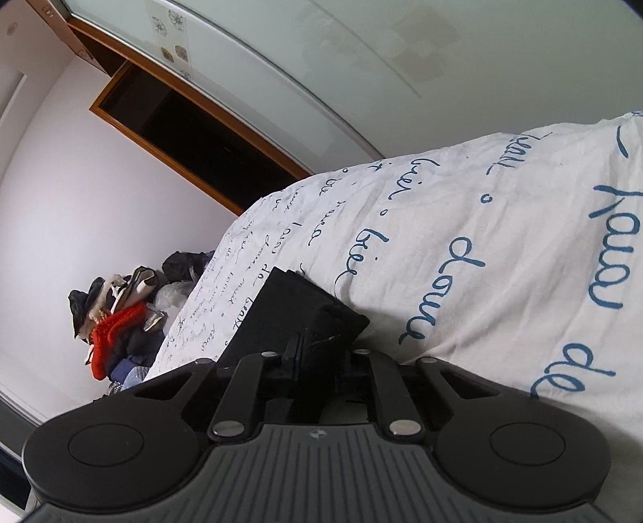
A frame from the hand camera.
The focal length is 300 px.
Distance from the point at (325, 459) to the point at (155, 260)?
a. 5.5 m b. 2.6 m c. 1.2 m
b
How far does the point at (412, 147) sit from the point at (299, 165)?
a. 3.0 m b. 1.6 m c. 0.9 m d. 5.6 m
c
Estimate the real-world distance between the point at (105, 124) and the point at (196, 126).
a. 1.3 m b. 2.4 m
a
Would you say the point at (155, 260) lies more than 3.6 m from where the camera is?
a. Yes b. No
b
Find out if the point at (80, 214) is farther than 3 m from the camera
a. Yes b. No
b
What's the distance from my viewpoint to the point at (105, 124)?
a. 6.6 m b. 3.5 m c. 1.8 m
c
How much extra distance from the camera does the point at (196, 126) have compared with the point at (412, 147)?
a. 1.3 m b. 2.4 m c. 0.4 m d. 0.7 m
b
